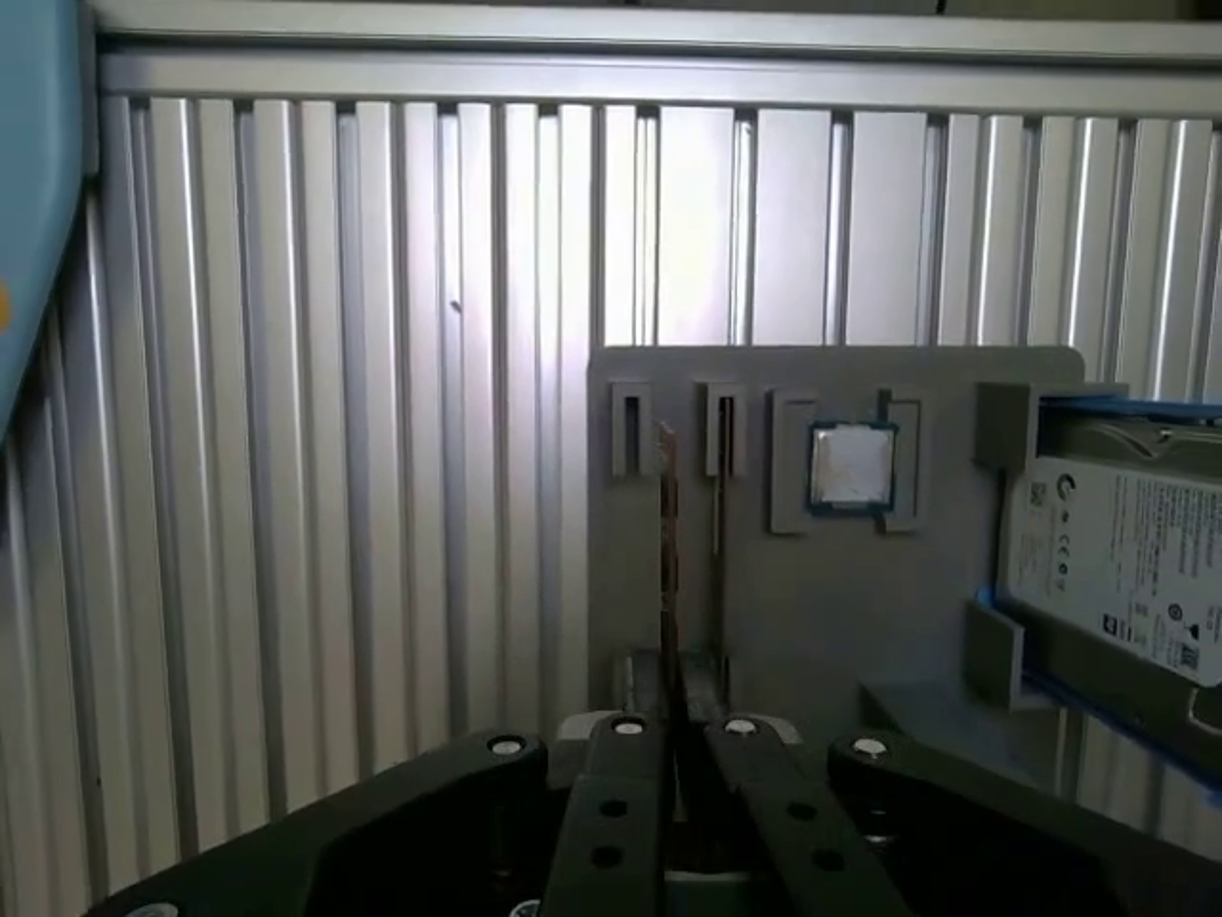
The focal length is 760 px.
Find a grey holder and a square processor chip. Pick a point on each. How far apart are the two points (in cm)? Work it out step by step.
Grey holder: pixel (802, 631), depth: about 31.6 cm
Square processor chip: pixel (850, 467), depth: about 29.7 cm
Gap in the image plane: about 7.0 cm
Depth gap = 31.6 - 29.7 = 1.9 cm
Total distance = sqrt(gap in the image plane^2 + depth gap^2) = sqrt(7.0^2 + 1.9^2) = 7.3 cm
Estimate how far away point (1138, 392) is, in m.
0.318
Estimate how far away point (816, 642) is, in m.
0.317
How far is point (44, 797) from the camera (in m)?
0.324
